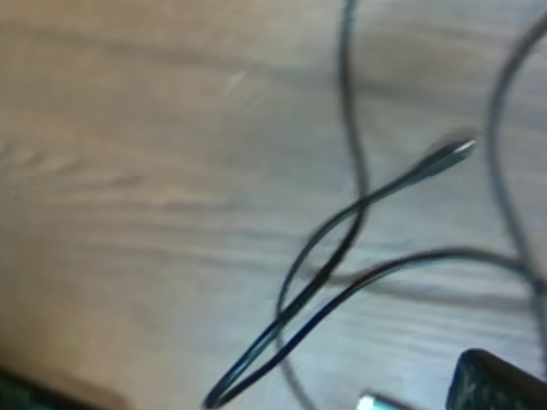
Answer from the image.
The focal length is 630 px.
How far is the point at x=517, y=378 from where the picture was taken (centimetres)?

around 9.1cm

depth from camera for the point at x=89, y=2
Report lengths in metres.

around 0.398m

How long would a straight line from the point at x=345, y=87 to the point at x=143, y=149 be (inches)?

around 5.5in

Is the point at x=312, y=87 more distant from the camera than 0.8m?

no

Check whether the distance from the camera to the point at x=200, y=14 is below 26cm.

no

